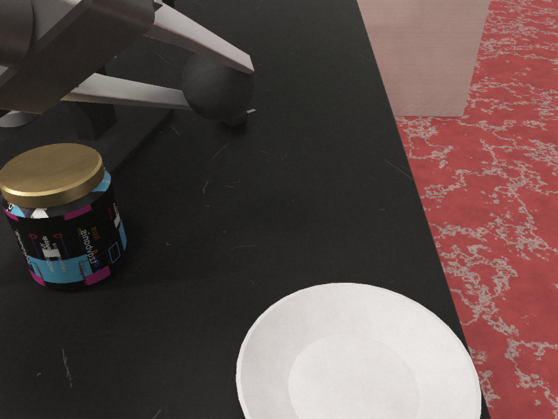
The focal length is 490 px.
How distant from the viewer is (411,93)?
6.572 feet

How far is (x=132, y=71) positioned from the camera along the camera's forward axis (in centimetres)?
83.9

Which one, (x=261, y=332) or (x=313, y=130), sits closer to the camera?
(x=261, y=332)

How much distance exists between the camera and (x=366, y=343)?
375mm

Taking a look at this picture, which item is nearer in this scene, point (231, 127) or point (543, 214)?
point (231, 127)

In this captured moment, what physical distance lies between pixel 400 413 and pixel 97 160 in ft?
0.980

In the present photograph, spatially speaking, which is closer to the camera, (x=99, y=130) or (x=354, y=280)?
(x=354, y=280)

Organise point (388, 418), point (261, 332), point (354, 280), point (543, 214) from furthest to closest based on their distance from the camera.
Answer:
point (543, 214), point (354, 280), point (261, 332), point (388, 418)

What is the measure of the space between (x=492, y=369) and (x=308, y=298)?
85.9cm

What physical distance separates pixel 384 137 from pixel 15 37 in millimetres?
494

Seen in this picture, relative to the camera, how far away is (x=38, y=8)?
9.15 inches

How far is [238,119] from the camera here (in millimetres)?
661

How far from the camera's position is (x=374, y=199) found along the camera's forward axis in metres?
0.533

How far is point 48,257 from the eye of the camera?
398mm

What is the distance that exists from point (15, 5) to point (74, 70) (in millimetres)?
46

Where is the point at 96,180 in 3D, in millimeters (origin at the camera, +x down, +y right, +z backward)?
(-23, -146, -393)

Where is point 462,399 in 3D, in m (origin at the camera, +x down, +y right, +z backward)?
(0.124, 0.120, -0.320)

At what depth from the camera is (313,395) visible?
34.0cm

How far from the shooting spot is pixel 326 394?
34.0 centimetres

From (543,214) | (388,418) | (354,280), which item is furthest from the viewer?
(543,214)

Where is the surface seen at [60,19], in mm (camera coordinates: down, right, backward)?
(-87, -100, -224)

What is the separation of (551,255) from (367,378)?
1232 mm
